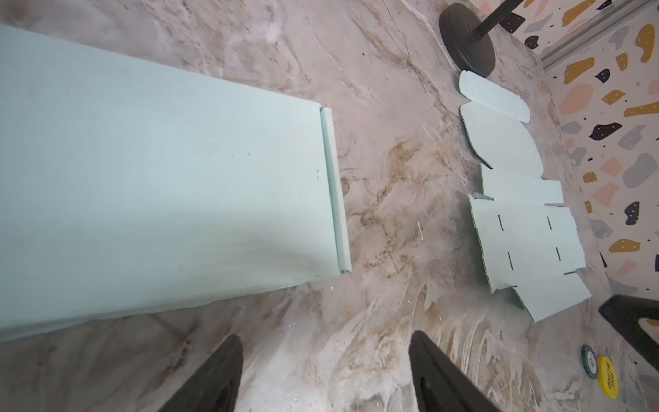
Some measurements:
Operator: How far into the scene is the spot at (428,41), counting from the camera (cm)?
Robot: The depth is 31.5 centimeters.
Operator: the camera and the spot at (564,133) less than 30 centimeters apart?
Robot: No
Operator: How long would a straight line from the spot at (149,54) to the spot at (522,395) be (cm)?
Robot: Roughly 43.2 centimeters in a straight line.
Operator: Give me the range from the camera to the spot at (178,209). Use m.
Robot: Looks like 0.104 meters.
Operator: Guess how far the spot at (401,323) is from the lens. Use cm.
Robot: The camera is 19.2 centimeters from the spot at (401,323).
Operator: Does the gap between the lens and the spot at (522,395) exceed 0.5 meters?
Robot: No
